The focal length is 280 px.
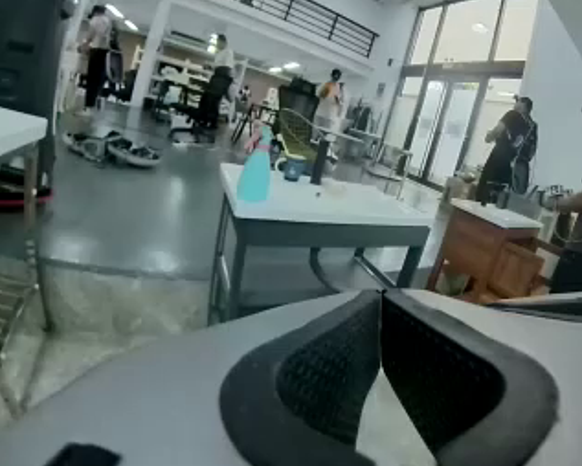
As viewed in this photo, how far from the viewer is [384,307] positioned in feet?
0.352

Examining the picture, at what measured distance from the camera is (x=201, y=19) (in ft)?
15.389

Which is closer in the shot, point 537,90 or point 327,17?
point 537,90

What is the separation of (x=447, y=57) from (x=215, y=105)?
4.579 m

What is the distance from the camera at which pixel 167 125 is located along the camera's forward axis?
159.84 inches

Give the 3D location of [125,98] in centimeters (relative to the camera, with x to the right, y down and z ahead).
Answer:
(-327.7, -229.6, 480.0)

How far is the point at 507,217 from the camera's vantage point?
1.364 meters

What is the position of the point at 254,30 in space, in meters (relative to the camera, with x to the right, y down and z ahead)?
(-1.024, -4.115, 4.952)

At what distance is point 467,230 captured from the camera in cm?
145.3

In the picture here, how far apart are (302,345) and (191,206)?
1904mm

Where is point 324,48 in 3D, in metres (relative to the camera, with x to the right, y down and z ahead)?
(0.553, -4.164, 5.419)

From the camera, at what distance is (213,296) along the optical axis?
1162mm

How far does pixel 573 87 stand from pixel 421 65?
3479 millimetres

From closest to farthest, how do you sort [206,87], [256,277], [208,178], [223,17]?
[256,277]
[208,178]
[206,87]
[223,17]

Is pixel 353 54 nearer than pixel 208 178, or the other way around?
pixel 208 178

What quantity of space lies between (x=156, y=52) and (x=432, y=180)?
19.420ft

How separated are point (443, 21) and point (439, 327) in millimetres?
6788

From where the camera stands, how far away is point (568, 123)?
223.3cm

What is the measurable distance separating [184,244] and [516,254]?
170.0 cm

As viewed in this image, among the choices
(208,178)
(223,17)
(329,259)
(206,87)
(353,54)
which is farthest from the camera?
(353,54)

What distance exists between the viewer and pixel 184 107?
3.688m

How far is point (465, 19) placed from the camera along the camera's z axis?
3668 millimetres

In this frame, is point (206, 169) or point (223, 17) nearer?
point (206, 169)
